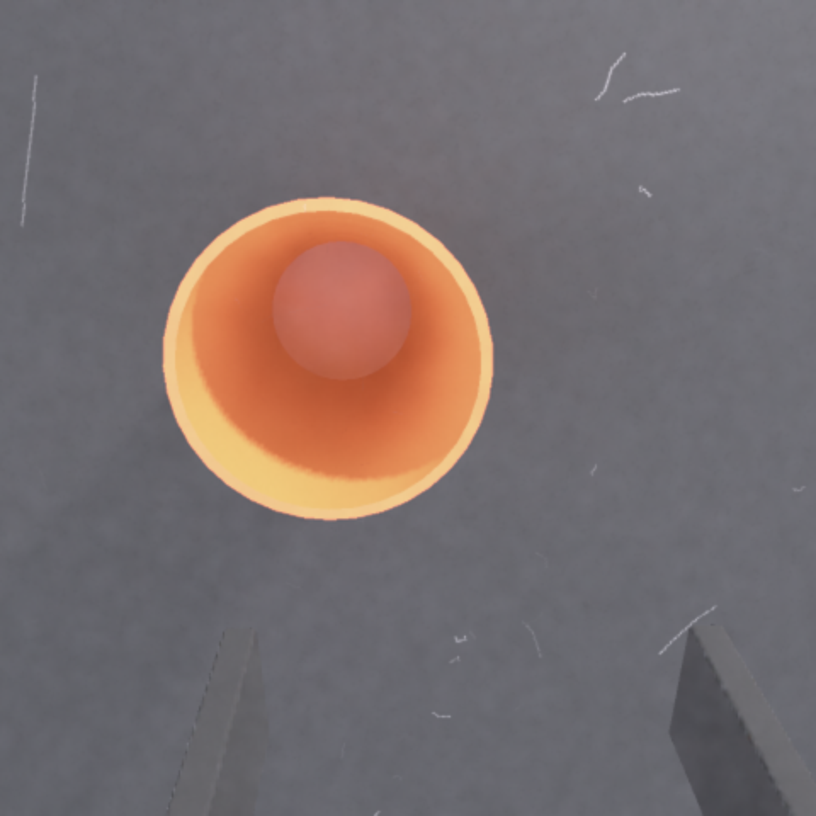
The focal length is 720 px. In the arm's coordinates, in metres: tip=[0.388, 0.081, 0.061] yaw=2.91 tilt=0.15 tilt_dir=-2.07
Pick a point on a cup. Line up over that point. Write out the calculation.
Cup: at (327, 357)
Spot straight below the gripper: (425, 471)
Offset right in the image ~ -0.033 m
Offset up in the image ~ 0.013 m
Image right, in the arm's axes = (cos(yaw), sin(yaw)) = (cos(2.91), sin(2.91)) = (-0.973, 0.230)
Image up, in the arm's axes = (-sin(yaw), cos(yaw)) = (-0.230, -0.973)
Move = offset right * image right + offset up * image up = -0.033 * (-0.973, 0.230) + 0.013 * (-0.230, -0.973) = (0.029, -0.020) m
Target = tip + move = (0.388, 0.081) + (0.029, -0.020) = (0.417, 0.061) m
Length of the move = sqrt(0.029**2 + (-0.020)**2) = 0.035 m
Lined up already (within 0.02 m)? 0.035 >= 0.02, so no
